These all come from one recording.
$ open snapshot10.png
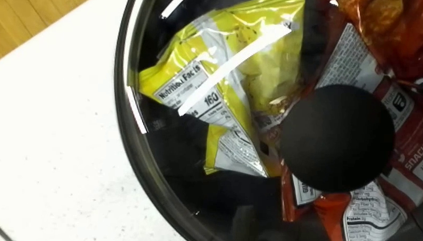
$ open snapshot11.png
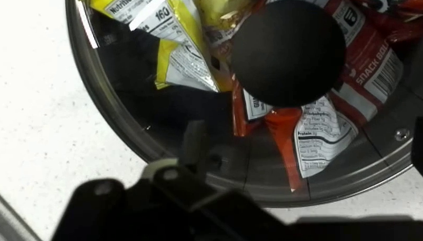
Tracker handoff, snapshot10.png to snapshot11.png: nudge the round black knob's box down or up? Up.
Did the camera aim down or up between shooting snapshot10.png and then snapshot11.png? Down.
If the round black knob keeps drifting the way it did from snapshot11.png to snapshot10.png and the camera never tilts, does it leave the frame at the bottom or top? Bottom.
